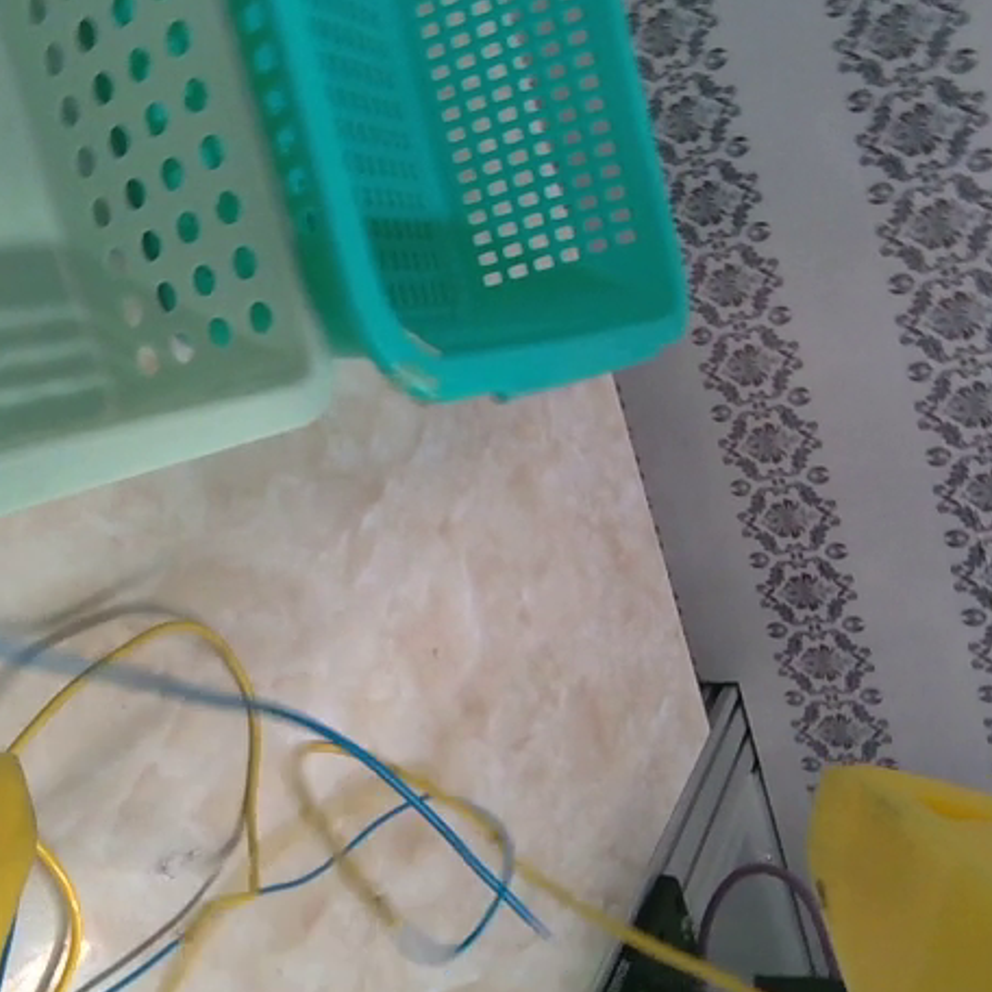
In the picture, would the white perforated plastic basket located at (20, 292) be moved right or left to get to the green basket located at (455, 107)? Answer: right
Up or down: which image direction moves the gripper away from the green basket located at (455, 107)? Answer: down
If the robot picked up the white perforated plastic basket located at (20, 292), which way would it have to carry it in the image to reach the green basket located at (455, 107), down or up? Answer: up
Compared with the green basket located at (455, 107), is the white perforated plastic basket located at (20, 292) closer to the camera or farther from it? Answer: closer
